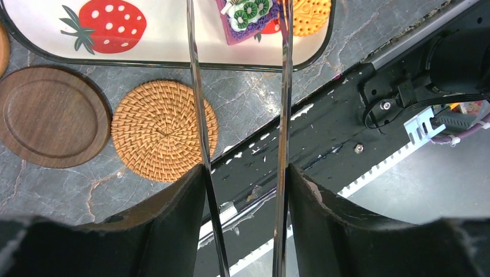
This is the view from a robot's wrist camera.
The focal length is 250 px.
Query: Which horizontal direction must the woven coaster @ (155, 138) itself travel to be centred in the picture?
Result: Right.
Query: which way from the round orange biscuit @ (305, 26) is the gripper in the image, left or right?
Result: Left.
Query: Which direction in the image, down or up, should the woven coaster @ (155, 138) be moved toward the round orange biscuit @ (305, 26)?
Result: Up.
